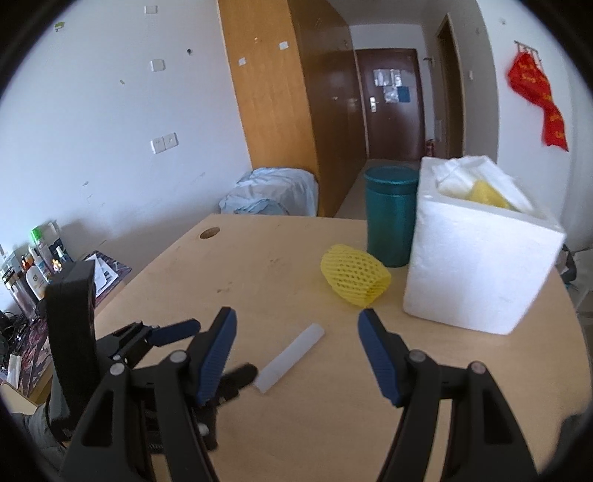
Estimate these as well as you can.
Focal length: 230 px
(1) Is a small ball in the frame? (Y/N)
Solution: N
(2) Give me the range from the camera to the white foam box. Give it in centimeters.
Solution: 16.5
(3) Is the camera more than 70 cm away from the teal cylindrical bin? (Y/N)
Solution: N
(4) is the camera less than 20 cm away from the point at <290, 296>
(Y/N)
Solution: N
